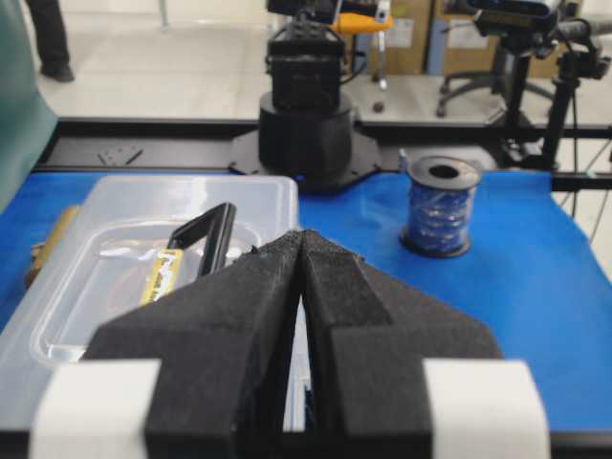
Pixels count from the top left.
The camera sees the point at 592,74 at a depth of 77.8 cm.
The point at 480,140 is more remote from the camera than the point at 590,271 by 30.9 cm.
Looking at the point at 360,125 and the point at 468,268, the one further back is the point at 360,125.
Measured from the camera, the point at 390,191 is 79.3 cm away.
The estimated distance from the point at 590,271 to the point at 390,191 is 25.8 cm.
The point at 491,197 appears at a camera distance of 78.5 cm.
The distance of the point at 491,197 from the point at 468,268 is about 69.3 cm.
